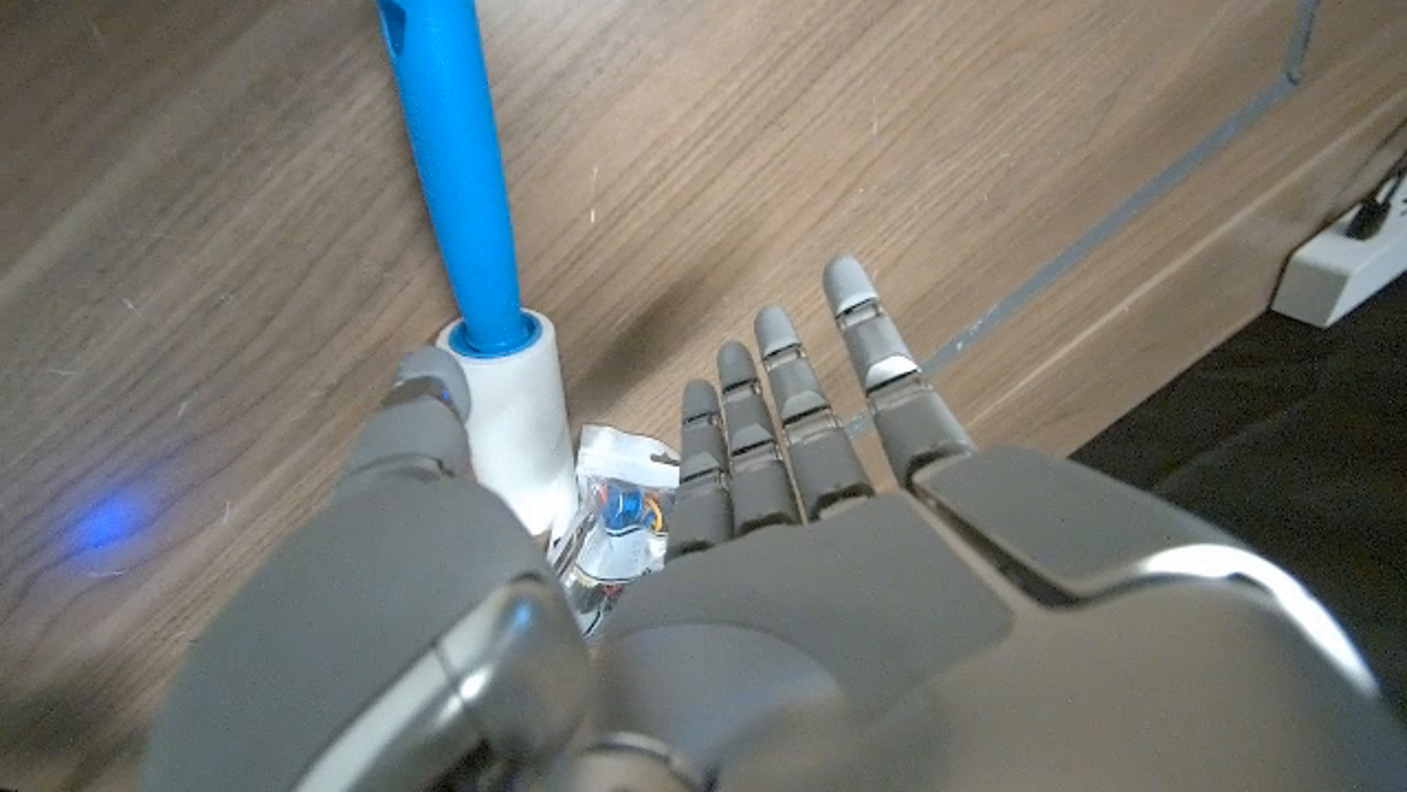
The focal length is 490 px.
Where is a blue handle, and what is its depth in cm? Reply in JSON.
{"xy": [467, 172], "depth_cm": 17.1}
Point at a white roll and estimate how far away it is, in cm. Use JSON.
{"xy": [519, 432], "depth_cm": 22.1}
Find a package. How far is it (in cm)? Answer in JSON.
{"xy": [607, 551], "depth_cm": 29.5}
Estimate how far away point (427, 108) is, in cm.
16.0
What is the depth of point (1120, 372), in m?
0.46
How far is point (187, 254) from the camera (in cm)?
18.5
